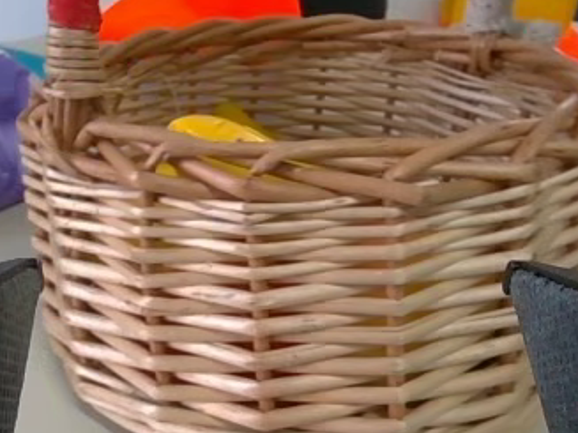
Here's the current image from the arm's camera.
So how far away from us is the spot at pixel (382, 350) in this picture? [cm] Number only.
18.5
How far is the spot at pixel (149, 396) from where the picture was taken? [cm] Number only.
20.0
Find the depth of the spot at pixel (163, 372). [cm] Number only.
19.6
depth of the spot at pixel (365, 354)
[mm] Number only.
185
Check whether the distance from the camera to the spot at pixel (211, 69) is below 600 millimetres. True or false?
true
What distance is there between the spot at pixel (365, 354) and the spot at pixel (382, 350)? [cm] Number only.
0.5
